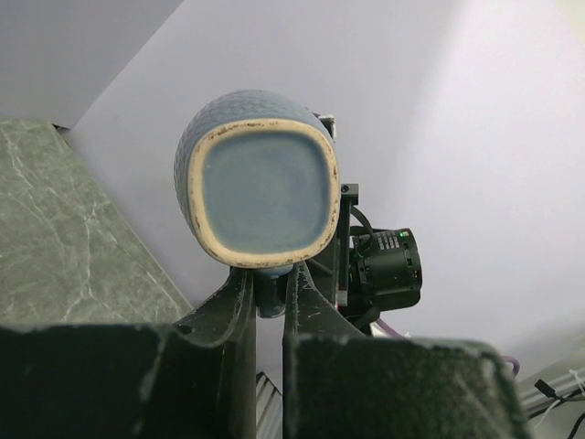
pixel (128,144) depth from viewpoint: 79cm
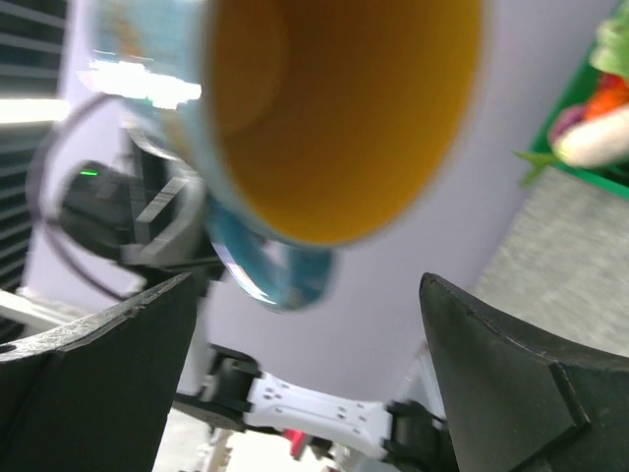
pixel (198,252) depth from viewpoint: 22cm
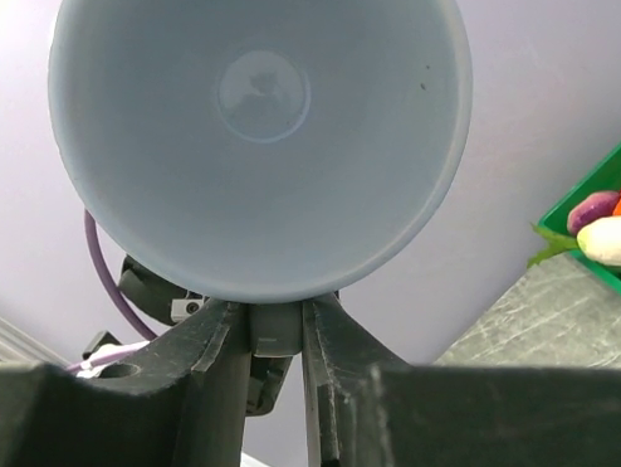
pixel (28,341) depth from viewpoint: 83cm
